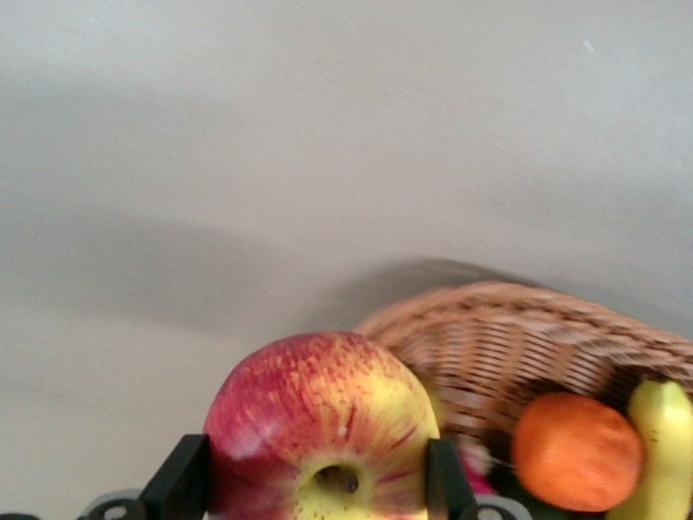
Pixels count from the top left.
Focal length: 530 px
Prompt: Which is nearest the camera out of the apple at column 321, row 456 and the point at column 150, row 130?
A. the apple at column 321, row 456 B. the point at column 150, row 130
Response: A.

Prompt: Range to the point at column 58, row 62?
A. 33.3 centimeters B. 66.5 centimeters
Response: A.

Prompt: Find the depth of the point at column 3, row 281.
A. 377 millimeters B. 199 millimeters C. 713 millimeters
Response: A.

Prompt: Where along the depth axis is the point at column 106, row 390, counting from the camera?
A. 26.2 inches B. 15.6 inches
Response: B.

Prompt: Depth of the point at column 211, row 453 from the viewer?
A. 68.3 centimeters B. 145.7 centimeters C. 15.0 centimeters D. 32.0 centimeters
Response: C.

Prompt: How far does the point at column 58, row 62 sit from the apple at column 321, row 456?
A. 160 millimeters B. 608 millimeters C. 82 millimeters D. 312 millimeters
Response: D.

